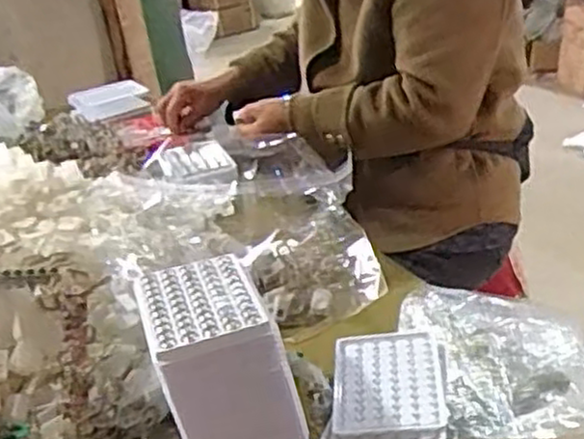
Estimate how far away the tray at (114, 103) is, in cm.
139.2
